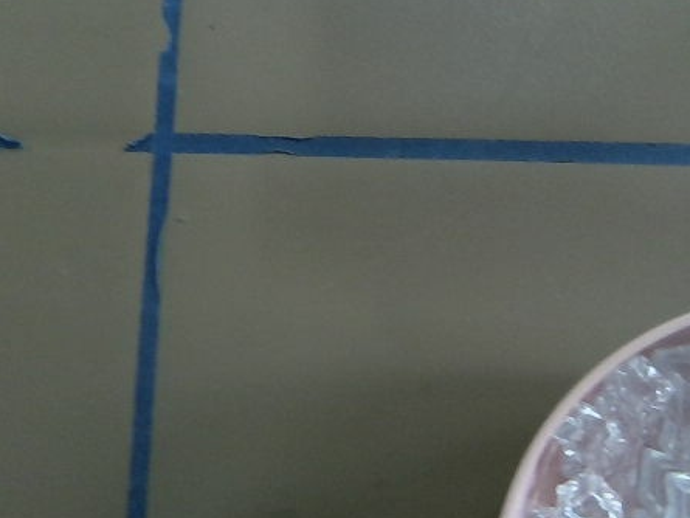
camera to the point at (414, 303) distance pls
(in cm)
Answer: It's about 33.3 centimeters away.
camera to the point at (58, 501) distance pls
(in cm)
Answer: It's about 35.7 centimeters away.
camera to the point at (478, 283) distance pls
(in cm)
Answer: It's about 32.9 centimeters away.
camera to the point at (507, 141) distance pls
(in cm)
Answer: It's about 33.1 centimeters away.
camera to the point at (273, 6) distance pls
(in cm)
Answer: It's about 35.4 centimeters away.
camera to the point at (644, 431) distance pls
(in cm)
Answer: It's about 26.7 centimeters away.
